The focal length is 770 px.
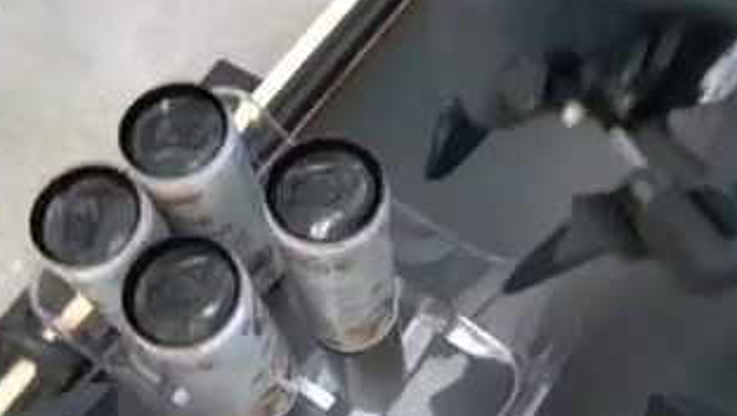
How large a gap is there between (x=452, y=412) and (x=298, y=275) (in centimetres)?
15.5

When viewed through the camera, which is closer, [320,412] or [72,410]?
[72,410]

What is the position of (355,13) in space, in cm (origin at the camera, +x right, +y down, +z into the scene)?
(-1.1, -14.2, 58.2)

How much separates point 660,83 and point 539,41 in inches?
2.42

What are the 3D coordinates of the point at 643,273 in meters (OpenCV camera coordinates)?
(0.170, 0.041, 0.485)

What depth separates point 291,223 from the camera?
0.339m

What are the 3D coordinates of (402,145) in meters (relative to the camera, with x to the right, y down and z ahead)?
(0.023, -0.042, 0.544)

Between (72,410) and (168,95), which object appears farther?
(168,95)

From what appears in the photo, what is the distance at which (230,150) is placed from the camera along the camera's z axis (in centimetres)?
36.8

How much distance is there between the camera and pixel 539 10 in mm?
241

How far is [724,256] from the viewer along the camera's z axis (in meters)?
0.252

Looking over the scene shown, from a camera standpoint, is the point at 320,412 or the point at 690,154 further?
the point at 320,412

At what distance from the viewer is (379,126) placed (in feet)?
1.814

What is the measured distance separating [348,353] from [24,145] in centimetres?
136.9

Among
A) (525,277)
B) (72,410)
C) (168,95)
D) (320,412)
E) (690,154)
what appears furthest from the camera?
(320,412)

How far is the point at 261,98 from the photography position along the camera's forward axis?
0.552m

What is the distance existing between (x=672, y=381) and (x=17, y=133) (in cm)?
152.2

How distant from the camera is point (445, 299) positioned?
0.486 metres

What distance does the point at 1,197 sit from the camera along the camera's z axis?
1552mm

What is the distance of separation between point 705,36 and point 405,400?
0.273 m

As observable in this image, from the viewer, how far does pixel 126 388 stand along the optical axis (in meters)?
0.475

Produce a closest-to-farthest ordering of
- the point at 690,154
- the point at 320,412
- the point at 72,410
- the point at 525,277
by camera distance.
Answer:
1. the point at 72,410
2. the point at 690,154
3. the point at 525,277
4. the point at 320,412

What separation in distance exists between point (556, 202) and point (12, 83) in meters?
1.513
